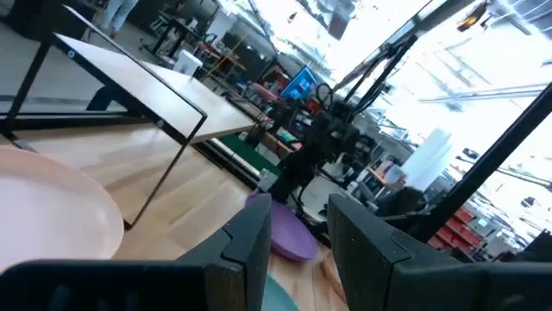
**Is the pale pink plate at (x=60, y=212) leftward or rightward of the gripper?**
Should be left.

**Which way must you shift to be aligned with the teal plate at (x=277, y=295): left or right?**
Left, that's it.

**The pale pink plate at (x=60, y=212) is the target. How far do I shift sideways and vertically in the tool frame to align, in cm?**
Go 25.1 cm left and 10.6 cm down.

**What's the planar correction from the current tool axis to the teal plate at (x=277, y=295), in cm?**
You'd move 1.2 cm left and 28.1 cm down.

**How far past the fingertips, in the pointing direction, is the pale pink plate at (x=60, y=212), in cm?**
Approximately 16.9 cm.

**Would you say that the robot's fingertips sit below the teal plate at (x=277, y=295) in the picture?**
No.

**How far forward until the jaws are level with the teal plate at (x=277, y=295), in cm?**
Estimated 22.7 cm.

